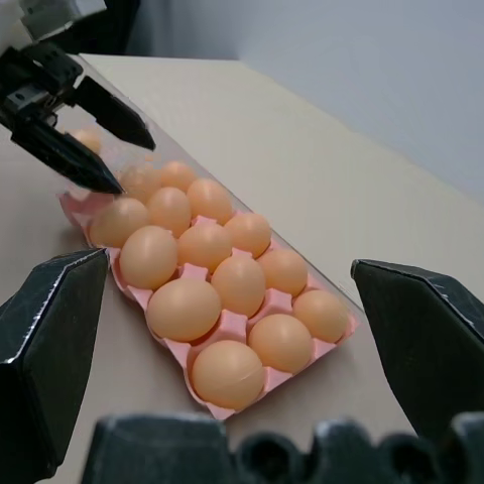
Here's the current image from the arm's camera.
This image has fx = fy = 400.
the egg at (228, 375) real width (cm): 4.1
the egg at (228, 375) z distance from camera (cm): 21.9
